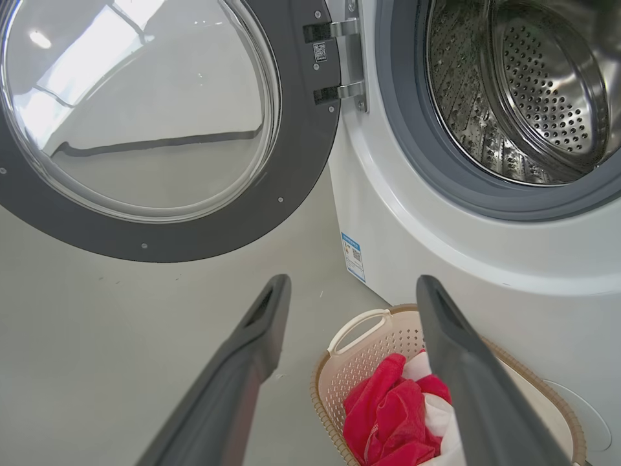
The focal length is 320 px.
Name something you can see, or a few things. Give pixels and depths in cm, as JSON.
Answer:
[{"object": "washing machine", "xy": [576, 323], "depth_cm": 29.1}, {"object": "floor", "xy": [92, 337], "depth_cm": 78.2}, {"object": "basket", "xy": [357, 369], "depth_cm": 46.8}, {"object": "grey seal", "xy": [407, 148], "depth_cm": 41.9}, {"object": "metal hinge", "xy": [352, 57], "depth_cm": 42.1}, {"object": "blue sticker", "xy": [353, 257], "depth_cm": 67.9}]

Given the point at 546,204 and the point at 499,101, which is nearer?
the point at 546,204

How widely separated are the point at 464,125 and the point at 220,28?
1.301ft

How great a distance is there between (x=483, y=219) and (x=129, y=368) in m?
0.726

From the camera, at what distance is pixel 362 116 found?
47.2 cm

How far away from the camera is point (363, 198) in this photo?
53.8 cm

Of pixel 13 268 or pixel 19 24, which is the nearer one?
pixel 19 24

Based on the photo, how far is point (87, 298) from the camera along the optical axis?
916 millimetres

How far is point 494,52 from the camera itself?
537mm

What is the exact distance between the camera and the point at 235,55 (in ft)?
1.241

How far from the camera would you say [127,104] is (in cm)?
38.2

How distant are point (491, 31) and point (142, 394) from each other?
0.922m

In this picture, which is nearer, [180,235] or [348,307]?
[180,235]

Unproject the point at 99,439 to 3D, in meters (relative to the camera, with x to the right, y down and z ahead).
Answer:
(-0.363, 0.357, 0.566)

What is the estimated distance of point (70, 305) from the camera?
0.910m

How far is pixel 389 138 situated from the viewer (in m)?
0.442

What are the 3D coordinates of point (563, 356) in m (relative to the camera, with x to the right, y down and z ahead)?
(0.277, 0.136, 0.318)

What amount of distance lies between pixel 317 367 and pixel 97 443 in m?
0.438
